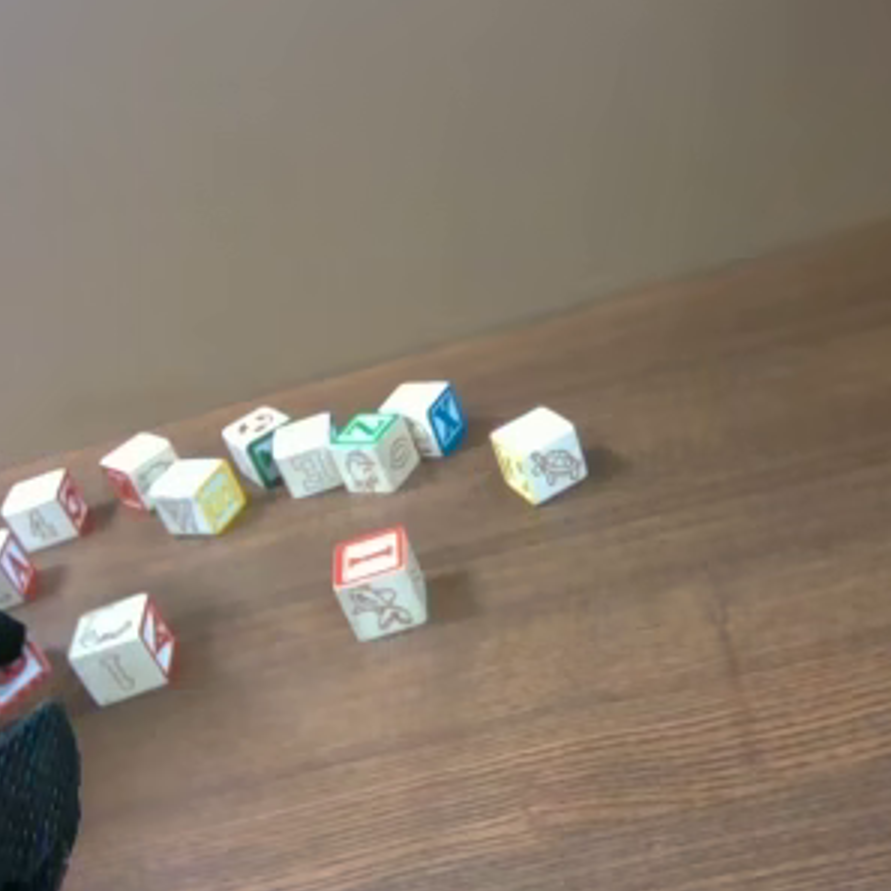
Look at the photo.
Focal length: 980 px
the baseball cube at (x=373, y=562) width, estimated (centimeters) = 3.4
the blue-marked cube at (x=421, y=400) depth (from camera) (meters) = 0.509
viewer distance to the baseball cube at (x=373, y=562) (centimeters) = 39.2
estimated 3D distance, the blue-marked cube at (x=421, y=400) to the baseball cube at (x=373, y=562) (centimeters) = 13.4
